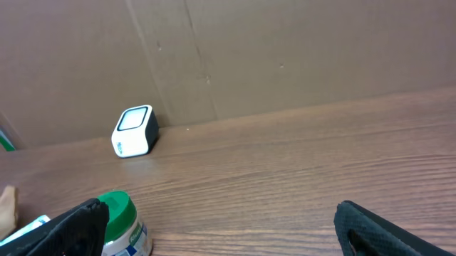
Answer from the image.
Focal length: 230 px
Is the white barcode scanner too wide to fit in the gripper, which opens to 4.6 centimetres? (Y/N) Y
Tell me whether the green-lidded jar needs to go down or up in the image to reach the white barcode scanner. Up
Depth check: is the green-lidded jar closer to or farther from the camera than the white barcode scanner is? Answer closer or farther. Closer
which way should the white barcode scanner move sideways to be horizontally centered in the image? one word please. Right
